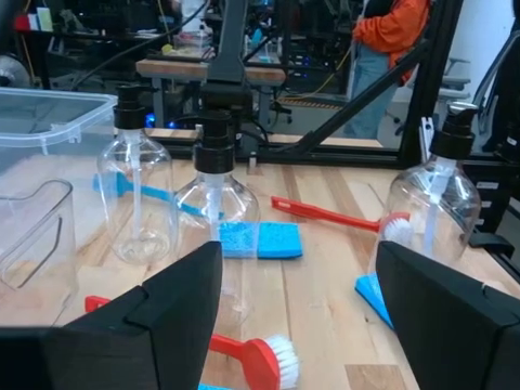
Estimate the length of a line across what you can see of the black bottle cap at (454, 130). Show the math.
Actual size ≈ 4.1 cm
Edges: (448, 157), (462, 102)
Apparent size = √((462 - 448)² + (157 - 102)²) = 57 px
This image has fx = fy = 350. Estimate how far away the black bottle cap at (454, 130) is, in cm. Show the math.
Depth = focal length · actual size / apparent size = 350 · 4.1 / 57 = 25.2 cm
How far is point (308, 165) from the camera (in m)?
0.67
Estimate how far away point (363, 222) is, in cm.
46.1
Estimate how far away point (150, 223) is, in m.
0.39
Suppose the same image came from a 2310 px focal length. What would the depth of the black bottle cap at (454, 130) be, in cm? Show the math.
Depth = focal length · actual size / apparent size = 2310 · 4.1 / 57 = 166.2 cm
